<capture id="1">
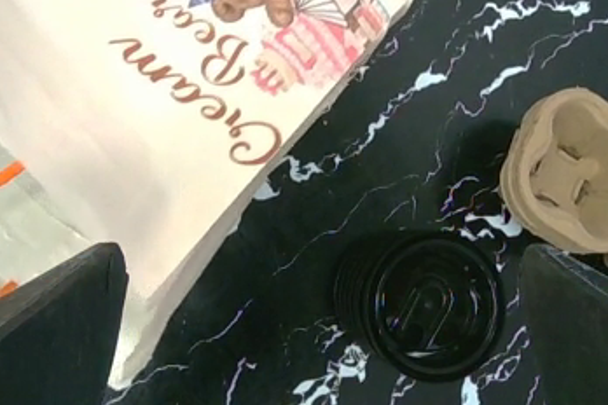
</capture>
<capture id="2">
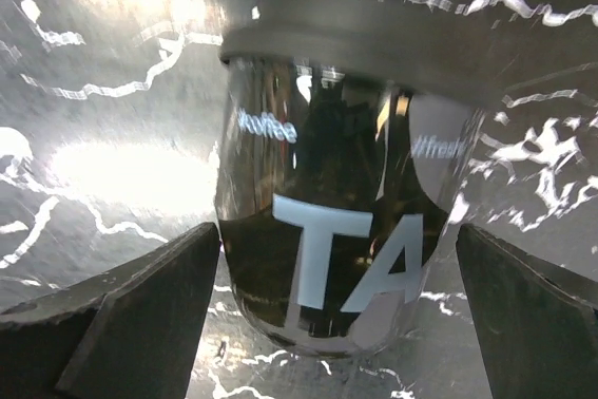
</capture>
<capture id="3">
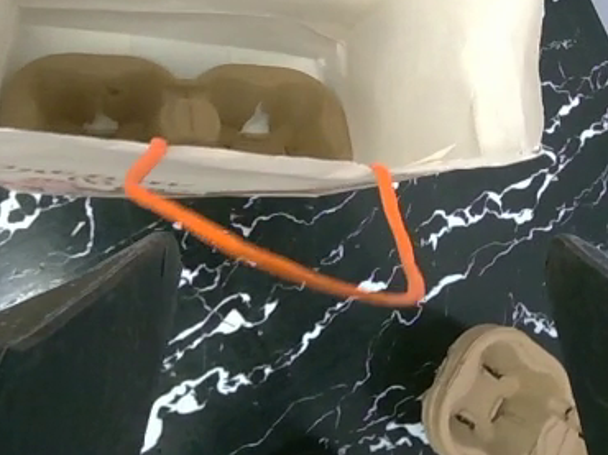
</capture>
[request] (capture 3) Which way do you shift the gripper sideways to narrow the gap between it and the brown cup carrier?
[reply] right
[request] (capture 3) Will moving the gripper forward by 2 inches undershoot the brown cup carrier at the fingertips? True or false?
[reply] true
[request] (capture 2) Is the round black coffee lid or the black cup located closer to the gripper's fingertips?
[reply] the black cup
